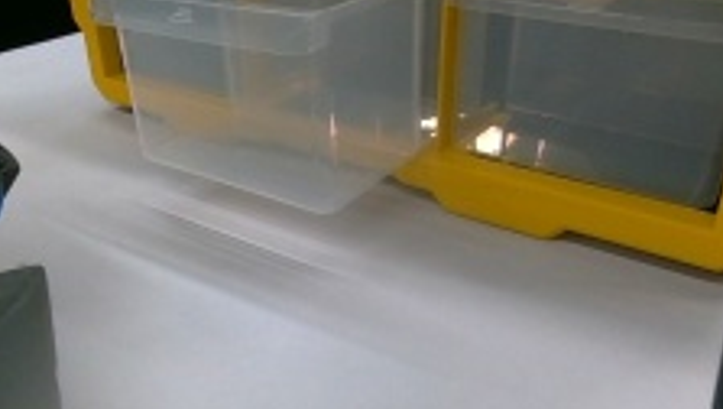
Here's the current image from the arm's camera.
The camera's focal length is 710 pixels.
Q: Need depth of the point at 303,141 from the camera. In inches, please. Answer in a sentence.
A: The camera sees the point at 303,141 at a depth of 10.5 inches.
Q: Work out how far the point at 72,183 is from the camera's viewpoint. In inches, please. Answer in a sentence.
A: The point at 72,183 has a depth from the camera of 14.3 inches.
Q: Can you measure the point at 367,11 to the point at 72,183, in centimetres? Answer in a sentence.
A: Between the point at 367,11 and the point at 72,183, the distance is 19.3 centimetres.
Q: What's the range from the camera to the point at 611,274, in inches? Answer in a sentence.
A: The point at 611,274 has a depth from the camera of 11.1 inches.
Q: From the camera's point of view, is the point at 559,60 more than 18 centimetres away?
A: yep
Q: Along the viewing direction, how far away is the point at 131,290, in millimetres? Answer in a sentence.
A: Along the camera's viewing axis, the point at 131,290 is 275 millimetres out.
